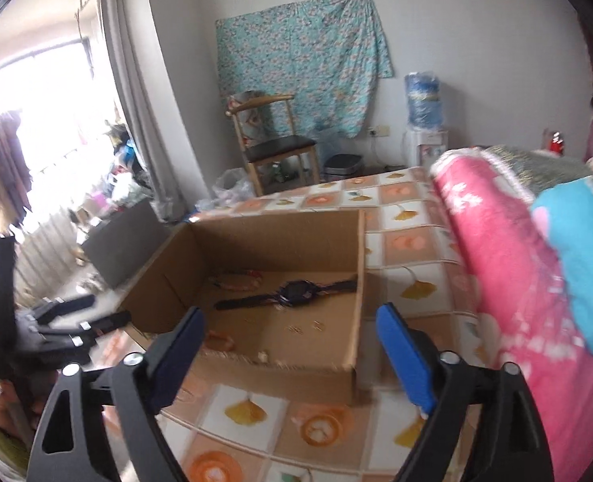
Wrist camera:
lens-to-surface at (451, 119) distance:
1480 mm
closer: the surface at (109, 234) or the surface at (354, 247):
the surface at (354, 247)
Distance (the surface at (354, 247), the surface at (356, 61)):
1725 mm
estimated depth of the surface at (329, 248):
369 mm
the surface at (356, 61) behind the surface at (339, 360) (depth):
1141 mm
the surface at (289, 90) observed depth:
1665 mm
